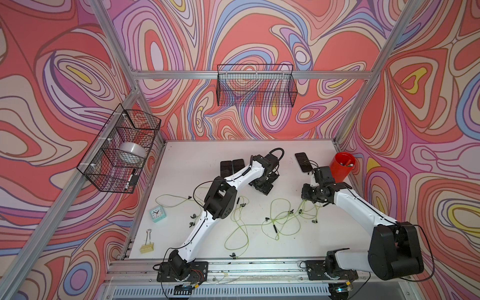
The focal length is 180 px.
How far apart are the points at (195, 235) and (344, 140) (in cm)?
107.4
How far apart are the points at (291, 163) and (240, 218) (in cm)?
45.9
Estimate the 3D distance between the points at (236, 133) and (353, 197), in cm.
81.9
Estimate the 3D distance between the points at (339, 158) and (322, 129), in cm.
32.1
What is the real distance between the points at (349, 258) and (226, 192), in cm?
44.6
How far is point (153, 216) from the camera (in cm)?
88.1
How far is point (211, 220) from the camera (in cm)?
63.1
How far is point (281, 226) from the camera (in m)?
0.86
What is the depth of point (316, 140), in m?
1.26
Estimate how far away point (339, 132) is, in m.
1.20
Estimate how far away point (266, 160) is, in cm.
76.6
